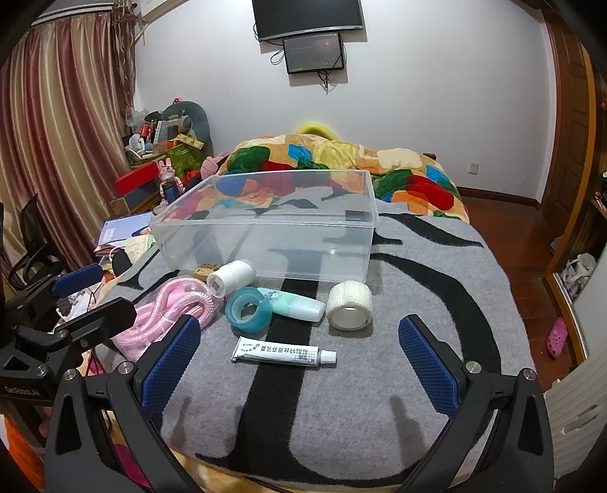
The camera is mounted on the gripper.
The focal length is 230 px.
* **real distance the spot at [370, 103] to the spot at [164, 288]:** 171 cm
* **the spot at [155, 169] depth:** 108 cm
* **the spot at [164, 288] vs the spot at [370, 103] farther:** The spot at [370, 103]
* **the spot at [458, 127] distance from lens:** 127 cm
* **the spot at [117, 323] camera range:** 10 cm
* **lens-to-spot at [170, 121] distance:** 150 cm
* **sensor-to-spot at [166, 301] distance:** 21 cm
